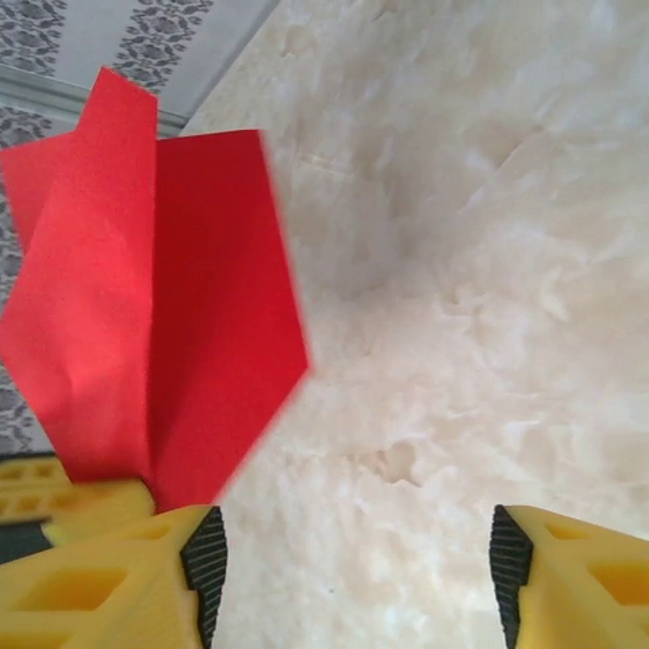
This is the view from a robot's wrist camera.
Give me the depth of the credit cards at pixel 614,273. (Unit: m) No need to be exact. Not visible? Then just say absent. absent
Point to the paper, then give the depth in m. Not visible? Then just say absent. 153,310, 0.20m
